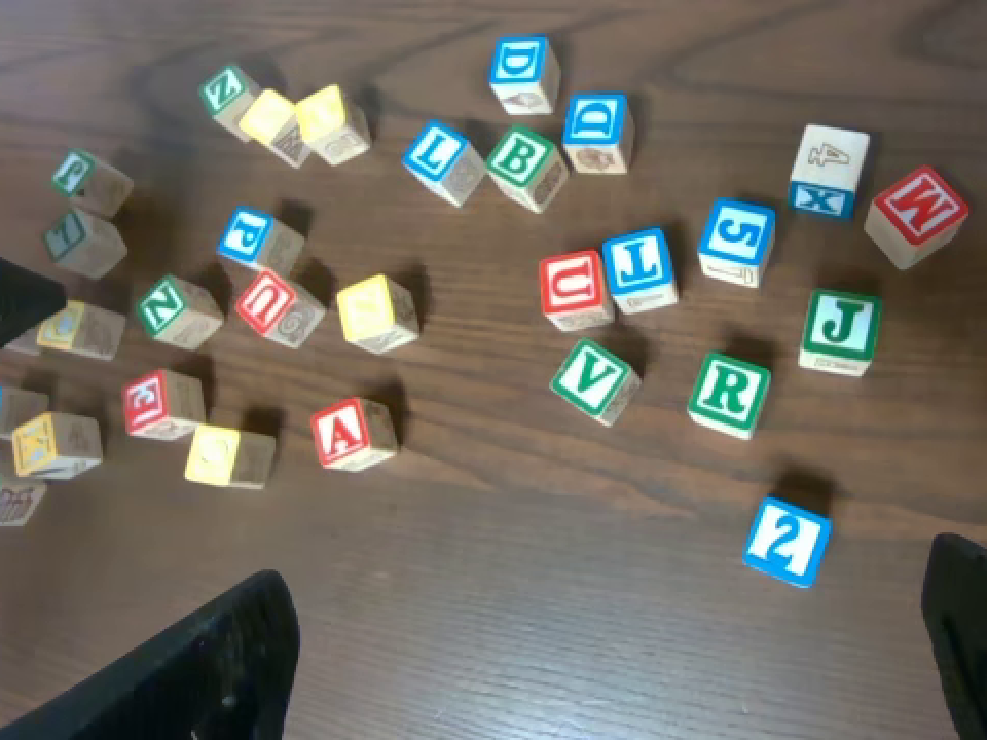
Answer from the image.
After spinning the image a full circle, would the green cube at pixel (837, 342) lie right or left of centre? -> right
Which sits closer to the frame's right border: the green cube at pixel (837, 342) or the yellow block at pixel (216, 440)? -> the green cube
